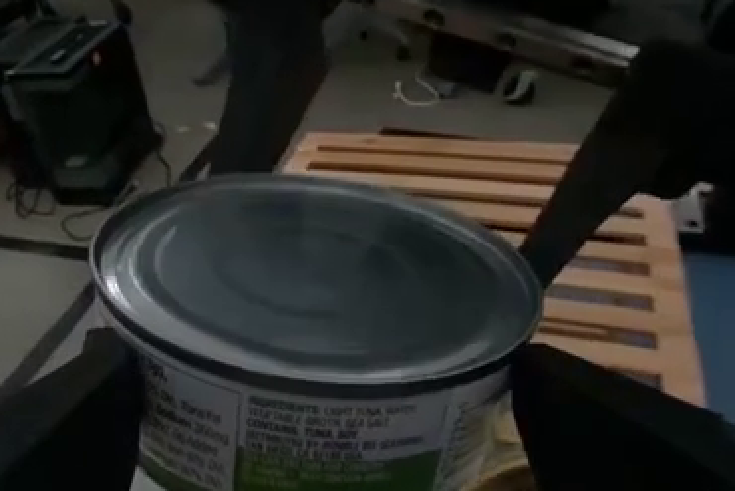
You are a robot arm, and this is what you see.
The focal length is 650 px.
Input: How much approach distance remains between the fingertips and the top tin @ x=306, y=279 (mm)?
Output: Approximately 7mm.
